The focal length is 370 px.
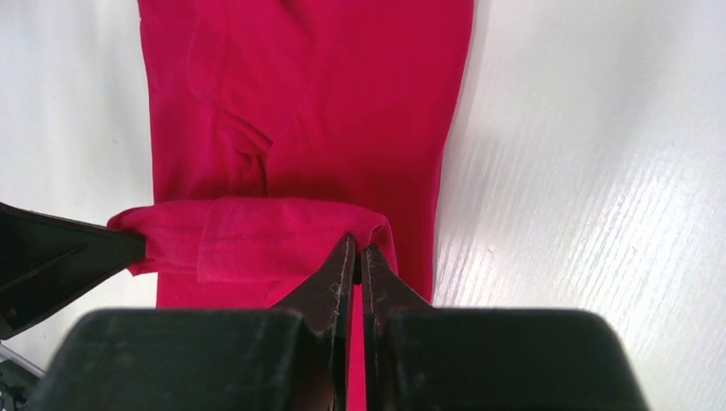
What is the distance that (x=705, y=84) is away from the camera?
155 millimetres

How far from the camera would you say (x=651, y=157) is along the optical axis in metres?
0.167

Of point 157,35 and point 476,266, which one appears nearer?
point 476,266

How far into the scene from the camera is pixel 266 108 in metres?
0.221

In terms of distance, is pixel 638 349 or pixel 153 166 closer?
pixel 638 349

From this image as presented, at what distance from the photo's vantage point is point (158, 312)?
0.034m

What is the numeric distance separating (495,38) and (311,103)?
0.102 metres

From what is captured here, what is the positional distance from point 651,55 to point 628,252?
0.295 ft

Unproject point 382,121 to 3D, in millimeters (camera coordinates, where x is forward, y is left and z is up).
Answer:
(198, -9, 46)

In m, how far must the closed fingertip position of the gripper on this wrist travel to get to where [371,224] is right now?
0.012

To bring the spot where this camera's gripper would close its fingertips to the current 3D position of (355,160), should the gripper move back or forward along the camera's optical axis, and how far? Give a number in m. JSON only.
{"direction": "forward", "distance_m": 0.058}

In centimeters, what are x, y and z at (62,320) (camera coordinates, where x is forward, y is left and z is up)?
(37.8, 31.3, -11.7)

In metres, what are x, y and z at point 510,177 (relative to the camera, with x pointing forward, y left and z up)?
(0.191, -0.075, 0.015)

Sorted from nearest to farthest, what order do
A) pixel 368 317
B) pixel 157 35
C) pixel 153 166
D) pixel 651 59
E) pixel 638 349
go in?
pixel 368 317, pixel 651 59, pixel 638 349, pixel 157 35, pixel 153 166

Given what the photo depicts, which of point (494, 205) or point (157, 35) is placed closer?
point (494, 205)

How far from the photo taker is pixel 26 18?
302mm

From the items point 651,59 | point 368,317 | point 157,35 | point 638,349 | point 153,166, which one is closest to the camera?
point 368,317

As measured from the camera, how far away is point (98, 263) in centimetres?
21.5

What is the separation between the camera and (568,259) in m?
0.188

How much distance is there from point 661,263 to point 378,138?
15.0cm

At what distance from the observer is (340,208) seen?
166 mm

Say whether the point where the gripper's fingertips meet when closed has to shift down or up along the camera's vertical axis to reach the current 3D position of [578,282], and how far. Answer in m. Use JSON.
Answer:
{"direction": "down", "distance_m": 0.022}

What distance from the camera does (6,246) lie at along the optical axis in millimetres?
182

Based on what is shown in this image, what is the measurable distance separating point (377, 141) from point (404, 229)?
0.166 ft

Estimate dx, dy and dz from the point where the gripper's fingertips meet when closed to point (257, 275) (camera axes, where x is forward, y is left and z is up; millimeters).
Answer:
(34, 50, -17)

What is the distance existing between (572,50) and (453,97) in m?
0.057

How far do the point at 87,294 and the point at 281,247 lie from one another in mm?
294
